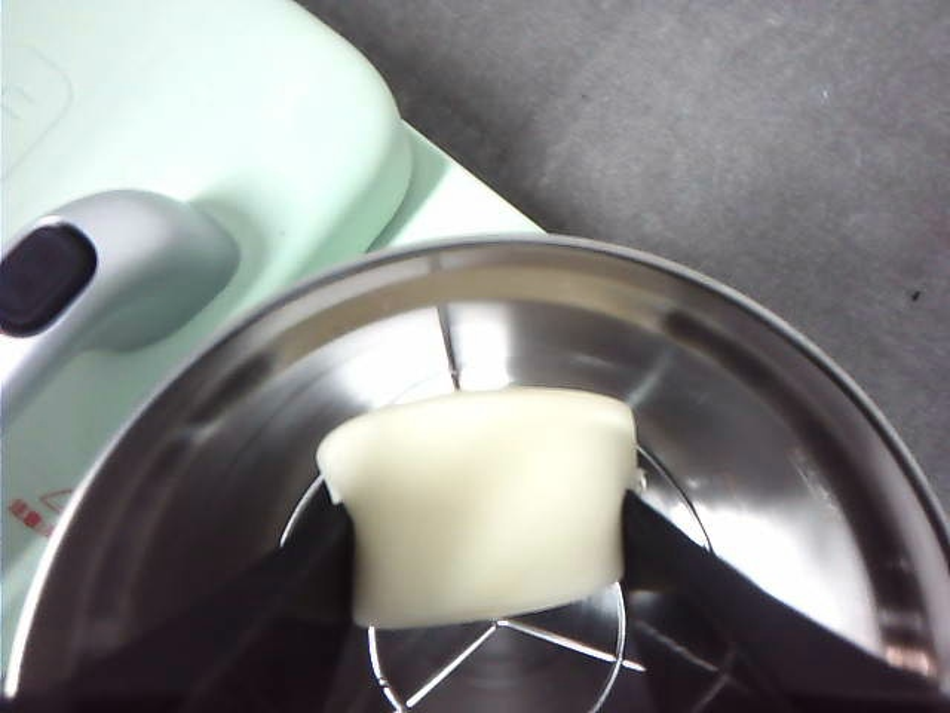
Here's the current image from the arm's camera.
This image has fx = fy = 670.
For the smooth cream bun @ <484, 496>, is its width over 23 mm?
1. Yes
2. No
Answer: 1
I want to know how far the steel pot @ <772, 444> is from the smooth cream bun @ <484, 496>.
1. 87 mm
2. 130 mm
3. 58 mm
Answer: 3
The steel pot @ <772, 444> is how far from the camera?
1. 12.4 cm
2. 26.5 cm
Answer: 1
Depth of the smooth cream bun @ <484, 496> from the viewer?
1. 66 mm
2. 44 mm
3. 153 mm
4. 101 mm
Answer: 4
